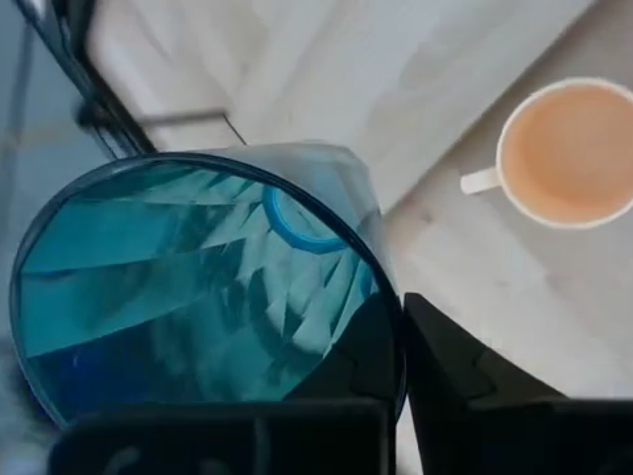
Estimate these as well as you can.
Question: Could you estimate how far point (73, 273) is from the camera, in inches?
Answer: Roughly 5.2 inches.

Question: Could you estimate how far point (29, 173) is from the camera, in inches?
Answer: Roughly 115.7 inches.

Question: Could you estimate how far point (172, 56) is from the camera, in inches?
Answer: Roughly 22.1 inches.

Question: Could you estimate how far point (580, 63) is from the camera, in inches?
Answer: Roughly 11.3 inches.

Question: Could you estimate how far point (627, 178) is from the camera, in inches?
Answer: Roughly 8.7 inches.

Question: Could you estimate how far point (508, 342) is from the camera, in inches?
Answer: Roughly 14.7 inches.

